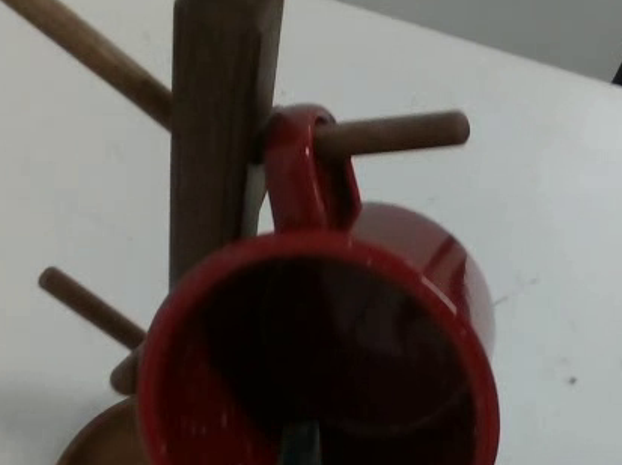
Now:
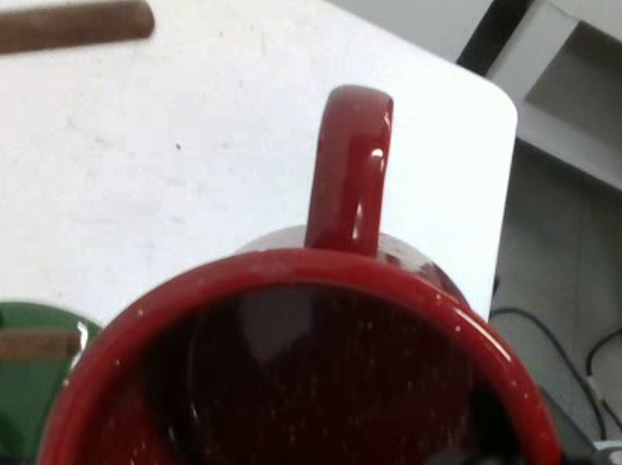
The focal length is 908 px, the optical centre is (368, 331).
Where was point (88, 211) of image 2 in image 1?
hidden
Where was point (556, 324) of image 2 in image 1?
out of view
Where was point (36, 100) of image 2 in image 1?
hidden
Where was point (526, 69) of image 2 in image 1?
out of view
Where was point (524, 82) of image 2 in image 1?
out of view
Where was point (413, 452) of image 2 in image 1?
out of view
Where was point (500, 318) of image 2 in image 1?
out of view
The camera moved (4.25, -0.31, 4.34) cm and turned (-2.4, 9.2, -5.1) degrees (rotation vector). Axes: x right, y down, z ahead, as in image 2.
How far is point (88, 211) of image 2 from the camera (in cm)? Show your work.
Match in image 1: hidden, so can't triangulate
Estimated depth ≈ 51.7 cm
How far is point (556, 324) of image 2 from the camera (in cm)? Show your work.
Match in image 1: out of view, so can't triangulate
Estimated depth ≈ 141.4 cm
